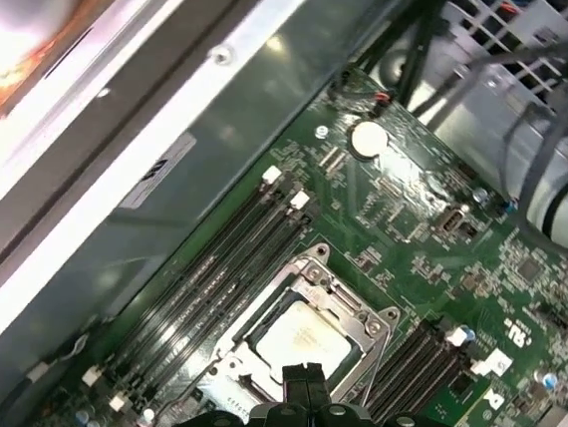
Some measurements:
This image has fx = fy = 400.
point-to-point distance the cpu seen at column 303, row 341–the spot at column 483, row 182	14.1 cm.
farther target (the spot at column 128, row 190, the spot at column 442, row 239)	The spot at column 442, row 239.
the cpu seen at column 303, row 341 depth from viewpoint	22.0 cm.
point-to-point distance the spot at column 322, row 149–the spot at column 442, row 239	8.9 cm.
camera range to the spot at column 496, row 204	23.3 cm.
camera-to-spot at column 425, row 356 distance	22.4 cm.
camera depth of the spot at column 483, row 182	23.5 cm.
